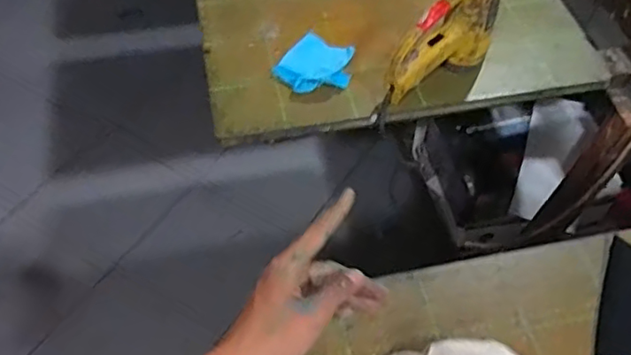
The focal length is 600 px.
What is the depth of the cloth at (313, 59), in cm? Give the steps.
Opposite edges: (272, 74), (350, 74)
Actual span: about 11.6 cm
Apparent span = 350 - 272 = 78 px
Distance = focal length * actual span / apparent span = 600 * 11.6 / 78 = 89.2 cm
